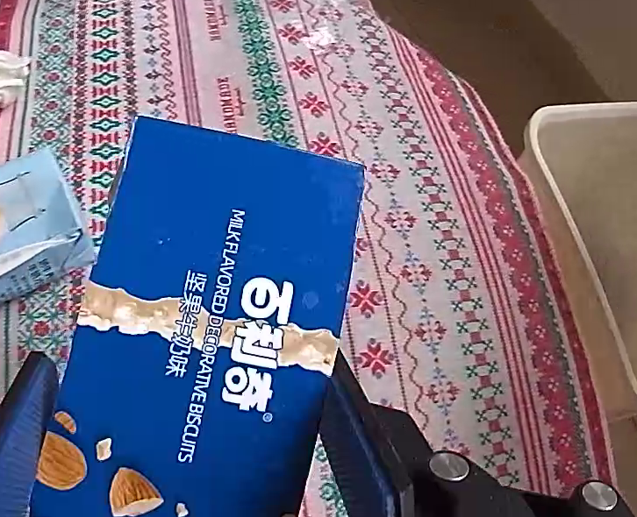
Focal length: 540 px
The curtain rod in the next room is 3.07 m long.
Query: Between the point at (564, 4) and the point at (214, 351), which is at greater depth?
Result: the point at (564, 4)
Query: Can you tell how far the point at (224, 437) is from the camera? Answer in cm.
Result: approx. 10.0 cm
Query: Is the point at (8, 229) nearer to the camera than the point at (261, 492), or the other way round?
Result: the point at (261, 492)
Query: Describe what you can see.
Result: My gripper's jaws are at a dark blue box with a picture of almonds on it, above a patterned red, green and white cloth, with a light blue carton to the left and a pale-rimmed container to the right.
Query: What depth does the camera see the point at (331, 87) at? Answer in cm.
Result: approx. 31.1 cm
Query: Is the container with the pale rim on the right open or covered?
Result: It looks open, with no lid on it.
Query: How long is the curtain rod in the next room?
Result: 3.07 m
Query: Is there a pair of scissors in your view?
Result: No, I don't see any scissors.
